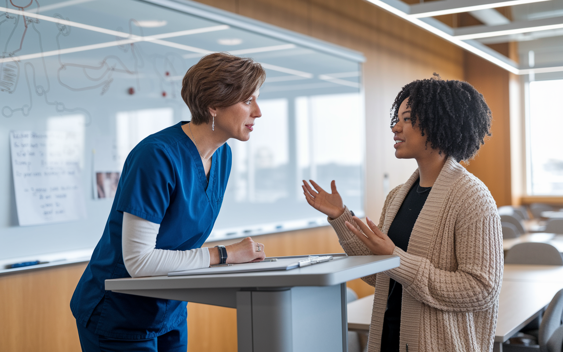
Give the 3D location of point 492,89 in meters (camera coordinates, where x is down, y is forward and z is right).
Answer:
(-1.45, 8.36, 3.57)

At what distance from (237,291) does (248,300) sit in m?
0.04

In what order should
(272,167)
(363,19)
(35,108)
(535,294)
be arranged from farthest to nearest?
(363,19) → (272,167) → (535,294) → (35,108)

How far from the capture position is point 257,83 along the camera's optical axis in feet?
4.72

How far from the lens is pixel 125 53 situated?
2840 millimetres

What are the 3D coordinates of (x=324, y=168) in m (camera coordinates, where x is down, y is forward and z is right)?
(-0.07, 4.57, 0.40)

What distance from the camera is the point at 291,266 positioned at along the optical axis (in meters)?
1.00

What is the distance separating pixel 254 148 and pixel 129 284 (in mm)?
2762

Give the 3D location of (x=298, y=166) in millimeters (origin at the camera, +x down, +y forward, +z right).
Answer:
(-78, 4258, 149)

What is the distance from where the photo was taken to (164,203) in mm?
1248

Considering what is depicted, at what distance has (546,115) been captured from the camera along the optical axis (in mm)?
8414

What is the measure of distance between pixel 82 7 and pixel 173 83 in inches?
28.7

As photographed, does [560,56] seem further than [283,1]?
Yes

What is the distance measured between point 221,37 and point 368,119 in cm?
237

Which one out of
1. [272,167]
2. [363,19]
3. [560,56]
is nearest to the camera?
[272,167]

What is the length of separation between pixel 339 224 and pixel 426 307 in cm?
37

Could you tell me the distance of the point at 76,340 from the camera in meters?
2.62

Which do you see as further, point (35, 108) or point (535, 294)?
point (535, 294)

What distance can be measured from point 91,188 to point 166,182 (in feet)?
5.08

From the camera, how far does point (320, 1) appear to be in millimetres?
4676

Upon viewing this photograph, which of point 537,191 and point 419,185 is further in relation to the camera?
point 537,191

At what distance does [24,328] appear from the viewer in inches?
93.0

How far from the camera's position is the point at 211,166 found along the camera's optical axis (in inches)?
59.1
